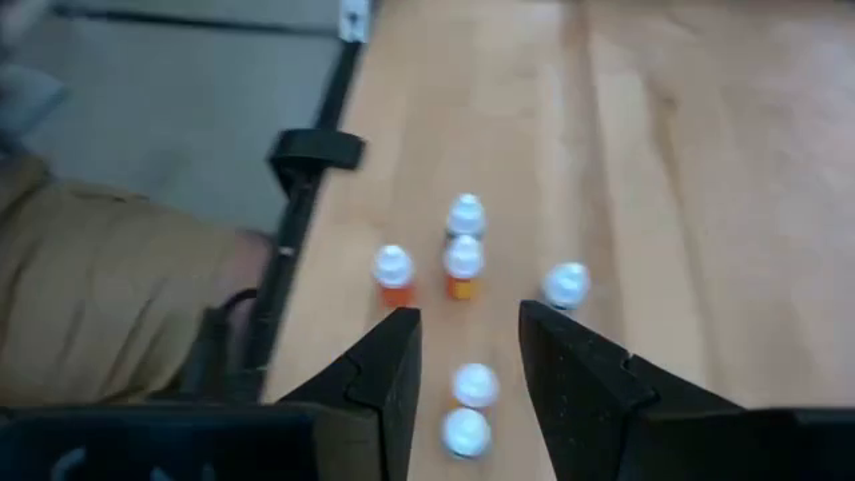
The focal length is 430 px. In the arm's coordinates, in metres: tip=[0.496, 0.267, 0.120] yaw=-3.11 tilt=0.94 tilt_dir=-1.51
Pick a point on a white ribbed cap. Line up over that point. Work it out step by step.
White ribbed cap: pixel (464, 426)
Spot straight below the gripper: (464, 393)
Gap right in the picture ≈ 0.000 m
Gap up in the picture ≈ -0.013 m
Picture right, in the arm's axes = (cos(yaw), sin(yaw)) = (cos(-3.11), sin(-3.11)) = (-1.000, -0.032)
Picture up, in the arm's axes = (-sin(yaw), cos(yaw)) = (0.032, -1.000)
Move = gap right × picture right + gap up × picture up = 0.000 × (-1.000, -0.032) + (-0.013) × (0.032, -1.000) = (0.000, 0.013) m
Goal = tip + move = (0.496, 0.267) + (0.000, 0.013) = (0.496, 0.280) m
Length of the move = √(0.000² + 0.013²) = 0.013 m
Lined up before moving (within 0.02 m)? 0.013 < 0.02, so yes
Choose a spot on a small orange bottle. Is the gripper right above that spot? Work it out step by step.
Small orange bottle: pixel (393, 262)
Spot straight below the gripper: (464, 393)
Gap right in the picture ≈ -0.031 m
Gap up in the picture ≈ 0.058 m
Picture right, in the arm's axes = (cos(yaw), sin(yaw)) = (cos(-3.11), sin(-3.11)) = (-1.000, -0.032)
Picture up, in the arm's axes = (-sin(yaw), cos(yaw)) = (0.032, -1.000)
Move = gap right × picture right + gap up × picture up = -0.031 × (-1.000, -0.032) + 0.058 × (0.032, -1.000) = (0.033, -0.057) m
Goal = tip + move = (0.496, 0.267) + (0.033, -0.057) = (0.529, 0.210) m
Length of the move = √(0.033² + (-0.057)²) = 0.066 m
Lined up (within 0.02 m)? 0.066 ≥ 0.02, so no
